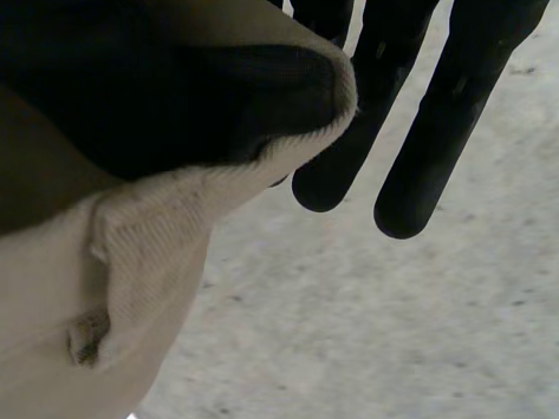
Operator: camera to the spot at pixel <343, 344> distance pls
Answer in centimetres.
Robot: 47.9 cm
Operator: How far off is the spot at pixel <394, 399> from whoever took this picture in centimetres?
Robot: 45.6 cm
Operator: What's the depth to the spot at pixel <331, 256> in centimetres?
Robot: 50.6 cm
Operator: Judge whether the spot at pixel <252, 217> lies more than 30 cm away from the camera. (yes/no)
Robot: Yes
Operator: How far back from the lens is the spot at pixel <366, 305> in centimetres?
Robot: 48.6 cm
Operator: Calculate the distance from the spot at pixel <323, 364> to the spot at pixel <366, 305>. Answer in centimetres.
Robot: 7.6 cm
